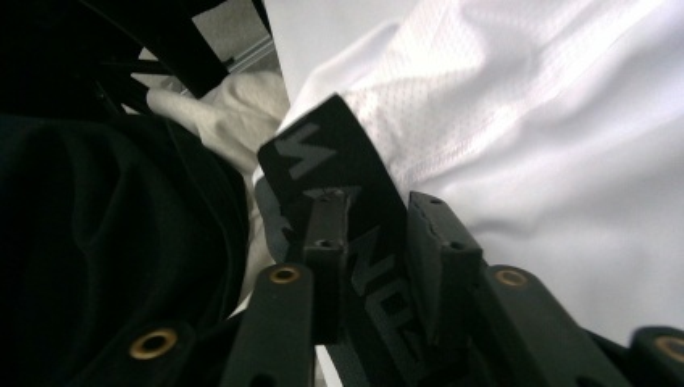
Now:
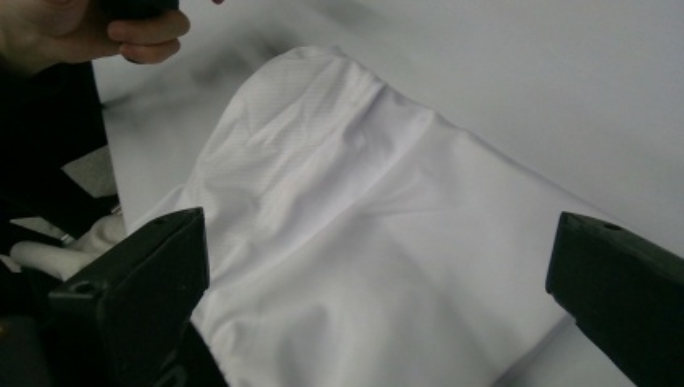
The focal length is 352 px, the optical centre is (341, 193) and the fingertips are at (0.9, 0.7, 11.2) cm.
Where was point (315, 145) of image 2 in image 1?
out of view
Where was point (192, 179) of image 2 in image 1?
[426, 8]
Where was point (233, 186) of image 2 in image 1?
[503, 25]
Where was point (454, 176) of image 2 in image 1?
out of view
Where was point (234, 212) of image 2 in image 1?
[504, 65]
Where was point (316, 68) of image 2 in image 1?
out of view
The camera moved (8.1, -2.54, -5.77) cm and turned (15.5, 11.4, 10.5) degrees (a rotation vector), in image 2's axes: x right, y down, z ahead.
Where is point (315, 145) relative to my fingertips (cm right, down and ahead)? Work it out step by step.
Match in image 1: out of view, so can't triangulate
Estimated depth ≈ 19.6 cm
Right of the camera = (x − centre x) × depth ÷ focal length = (315 − 341) × 19.6 ÷ 352 = -1.4 cm
Down from the camera = (y − centre y) × depth ÷ focal length = (145 − 193) × 19.6 ÷ 352 = -2.7 cm
From the fingertips = (right, down, depth) − fingertips = (-1.4, -2.7, 19.6) − (0.9, 0.7, 11.2) = (-2.3, -3.4, 8.4) cm
Between the fingers? no
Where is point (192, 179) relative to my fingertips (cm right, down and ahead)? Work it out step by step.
Match in image 1: (426, 8)
Lens distortion: small
With the camera's turn undone = (426, 8) rotated by (-15.5, -11.4, -10.5) degrees = (327, 114)
Parallax in x = 327 − 192 = 135 px
Pixels from centre = 327 − 341 = -14 px
Depth = (focal length × move right − pixels from centre × move ahead) ÷ parallax = (352 × 8.1 − (-14) × (-5.77)) ÷ 135 = (2851.2 − 80.78) ÷ 135 = 2770.42 ÷ 135 = 20.5 cm
Right of the camera = (x − centre x) × depth ÷ focal length = (192 − 341) × 20.5 ÷ 352 = -8.7 cm
Down from the camera = (y − centre y) × depth ÷ focal length = (179 − 193) × 20.5 ÷ 352 = -0.8 cm
From the fingertips = (right, down, depth) − fingertips = (-8.7, -0.8, 20.5) − (0.9, 0.7, 11.2) = (-9.6, -1.5, 9.3) cm
Between the fingers? no
